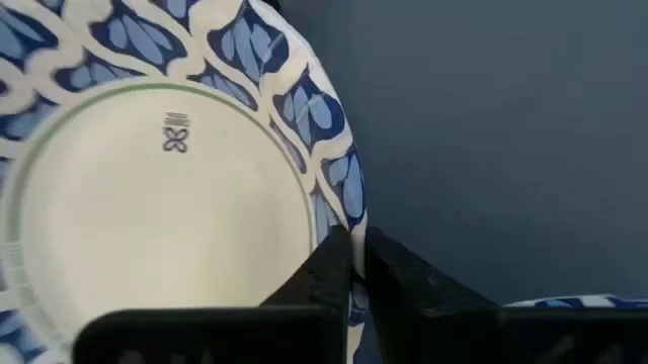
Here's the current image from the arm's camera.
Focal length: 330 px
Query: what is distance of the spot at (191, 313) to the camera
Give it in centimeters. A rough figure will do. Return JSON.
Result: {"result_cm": 4}
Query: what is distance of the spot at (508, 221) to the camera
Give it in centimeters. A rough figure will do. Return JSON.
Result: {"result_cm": 14}
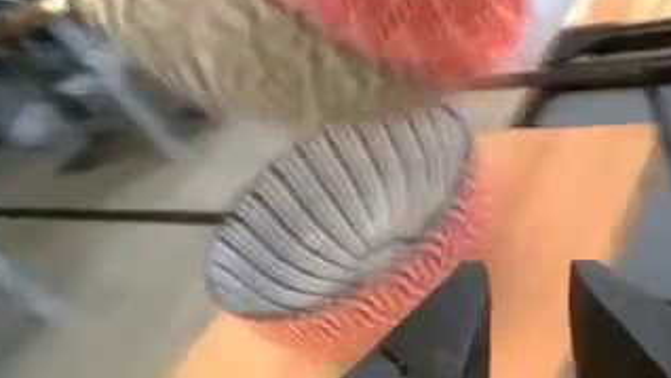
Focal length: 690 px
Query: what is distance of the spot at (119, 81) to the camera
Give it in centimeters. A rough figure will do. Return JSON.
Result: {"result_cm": 301}
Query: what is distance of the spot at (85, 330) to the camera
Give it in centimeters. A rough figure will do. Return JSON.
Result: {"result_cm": 239}
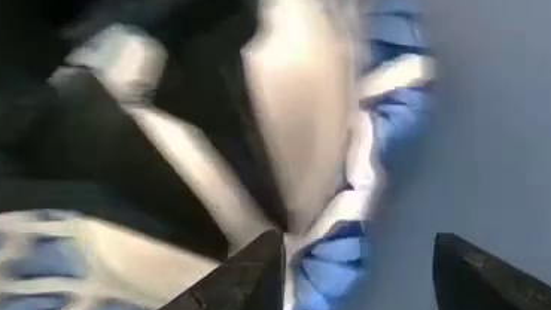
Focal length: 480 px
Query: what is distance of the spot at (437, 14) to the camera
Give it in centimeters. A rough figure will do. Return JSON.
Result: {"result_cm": 18}
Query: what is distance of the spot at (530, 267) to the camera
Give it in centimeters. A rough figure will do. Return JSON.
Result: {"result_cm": 12}
